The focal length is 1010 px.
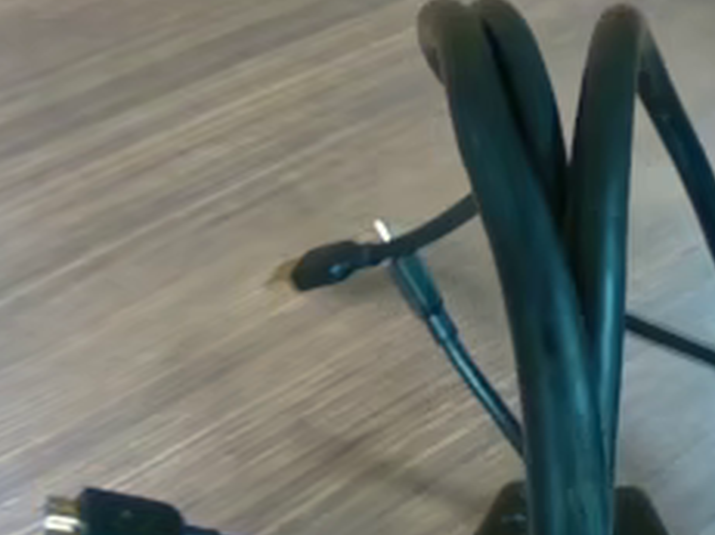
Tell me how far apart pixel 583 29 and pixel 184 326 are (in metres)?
0.198

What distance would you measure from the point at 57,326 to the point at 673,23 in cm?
26.8

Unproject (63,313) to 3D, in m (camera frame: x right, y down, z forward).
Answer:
(-0.091, 0.014, 0.351)

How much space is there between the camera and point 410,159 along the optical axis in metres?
0.381

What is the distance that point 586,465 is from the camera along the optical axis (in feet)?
0.253

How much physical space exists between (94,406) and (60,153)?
0.291 ft

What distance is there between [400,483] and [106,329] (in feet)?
0.352

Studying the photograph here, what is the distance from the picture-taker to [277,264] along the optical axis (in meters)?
0.363

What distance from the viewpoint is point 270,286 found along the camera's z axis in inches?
14.16

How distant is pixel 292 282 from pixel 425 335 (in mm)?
49

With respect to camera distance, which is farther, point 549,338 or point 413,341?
point 413,341

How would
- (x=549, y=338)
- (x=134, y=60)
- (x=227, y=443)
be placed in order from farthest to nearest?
(x=134, y=60) → (x=227, y=443) → (x=549, y=338)

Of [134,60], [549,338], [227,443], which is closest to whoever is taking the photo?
[549,338]

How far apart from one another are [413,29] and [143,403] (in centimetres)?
17.2

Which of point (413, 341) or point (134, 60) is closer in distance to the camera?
point (413, 341)

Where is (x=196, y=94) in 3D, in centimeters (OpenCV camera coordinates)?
(-5.6, -6.3, 38.0)

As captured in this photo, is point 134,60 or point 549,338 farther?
point 134,60

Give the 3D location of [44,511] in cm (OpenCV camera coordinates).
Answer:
(-8.9, 7.1, 32.9)

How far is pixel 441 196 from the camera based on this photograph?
37.7 centimetres

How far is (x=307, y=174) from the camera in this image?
1.229ft

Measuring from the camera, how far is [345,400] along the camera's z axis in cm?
34.9

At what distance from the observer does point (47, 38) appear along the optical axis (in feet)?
1.252

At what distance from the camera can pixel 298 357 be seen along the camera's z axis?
1.159ft
